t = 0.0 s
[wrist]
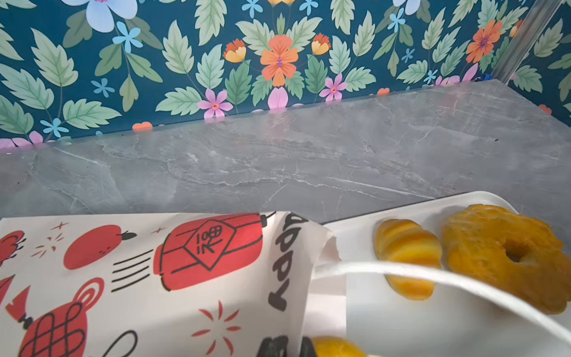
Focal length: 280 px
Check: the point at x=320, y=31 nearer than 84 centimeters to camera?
yes

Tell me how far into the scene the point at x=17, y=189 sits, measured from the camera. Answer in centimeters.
about 36.7 centimeters

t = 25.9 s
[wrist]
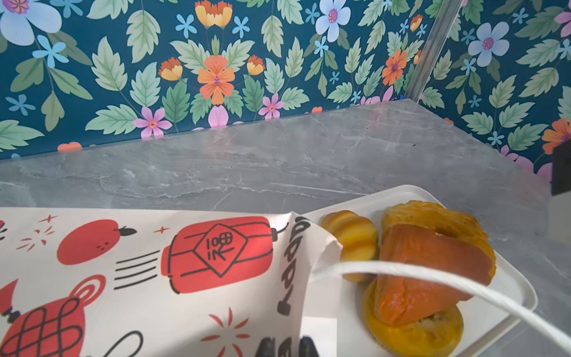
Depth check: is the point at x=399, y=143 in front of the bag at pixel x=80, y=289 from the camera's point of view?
no

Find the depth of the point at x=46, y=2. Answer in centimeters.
about 36.2 centimeters

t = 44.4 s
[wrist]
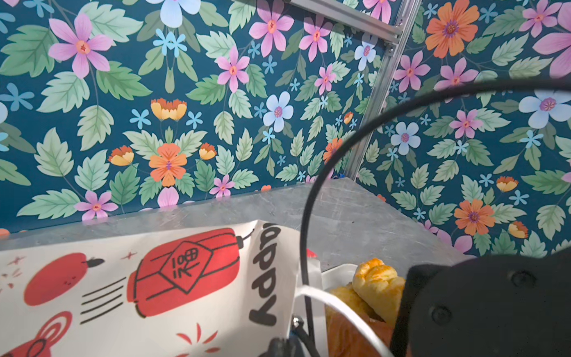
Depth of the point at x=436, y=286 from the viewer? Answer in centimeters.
about 10.0 centimeters

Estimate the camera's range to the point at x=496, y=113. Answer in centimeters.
about 63.3 centimeters

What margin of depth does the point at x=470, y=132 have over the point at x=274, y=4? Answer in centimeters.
about 13.6 centimeters

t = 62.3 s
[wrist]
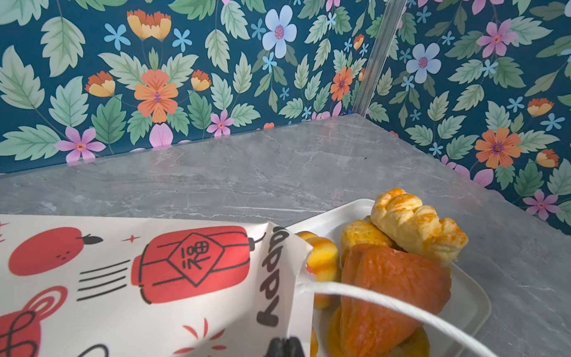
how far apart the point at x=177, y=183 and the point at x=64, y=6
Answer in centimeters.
about 24.2 centimeters

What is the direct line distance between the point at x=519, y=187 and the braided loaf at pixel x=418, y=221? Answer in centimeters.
about 48.1 centimeters

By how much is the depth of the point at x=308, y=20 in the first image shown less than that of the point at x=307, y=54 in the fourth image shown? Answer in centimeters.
16.9 centimeters

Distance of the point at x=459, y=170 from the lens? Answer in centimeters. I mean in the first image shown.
about 45.2 centimeters

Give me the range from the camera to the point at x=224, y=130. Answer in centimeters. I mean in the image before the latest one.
about 58.1 centimeters

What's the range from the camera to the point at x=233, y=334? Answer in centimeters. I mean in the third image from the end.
about 10.6 centimeters

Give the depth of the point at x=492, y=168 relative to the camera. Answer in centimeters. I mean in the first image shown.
about 46.2 centimeters

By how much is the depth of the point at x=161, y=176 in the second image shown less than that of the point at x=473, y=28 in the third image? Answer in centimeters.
24.0 centimeters

